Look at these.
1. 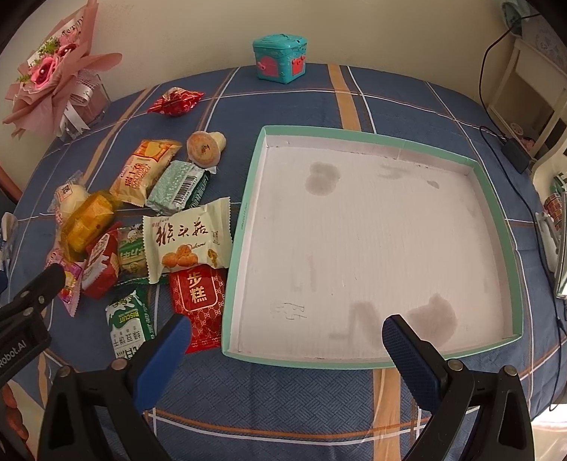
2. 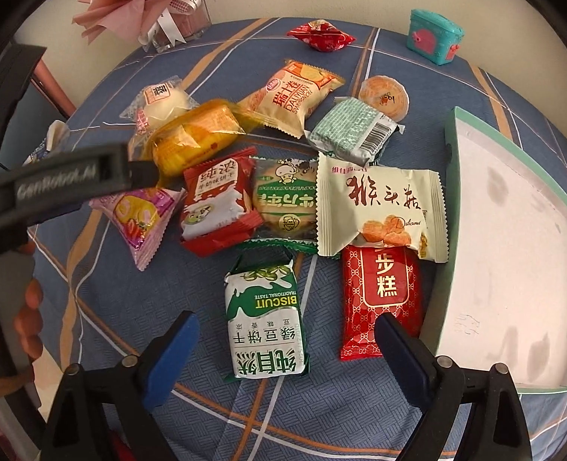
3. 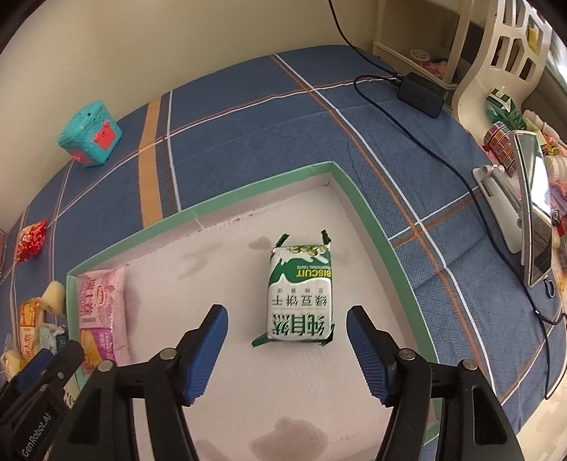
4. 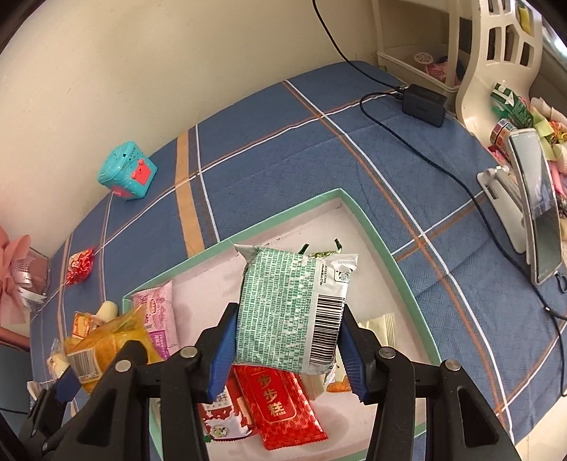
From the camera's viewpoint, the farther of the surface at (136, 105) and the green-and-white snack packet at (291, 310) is the surface at (136, 105).
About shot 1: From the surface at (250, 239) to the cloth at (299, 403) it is 14 cm.
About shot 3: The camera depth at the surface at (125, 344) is 14 cm.
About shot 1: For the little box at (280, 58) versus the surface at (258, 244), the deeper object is the little box at (280, 58).
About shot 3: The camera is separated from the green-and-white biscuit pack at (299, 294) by 14 cm.
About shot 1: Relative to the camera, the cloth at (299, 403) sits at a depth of 14 cm.
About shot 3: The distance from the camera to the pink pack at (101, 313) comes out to 13 cm.
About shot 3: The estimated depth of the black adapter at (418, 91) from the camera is 23 cm.
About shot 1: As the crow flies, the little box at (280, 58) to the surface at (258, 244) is 32 cm.
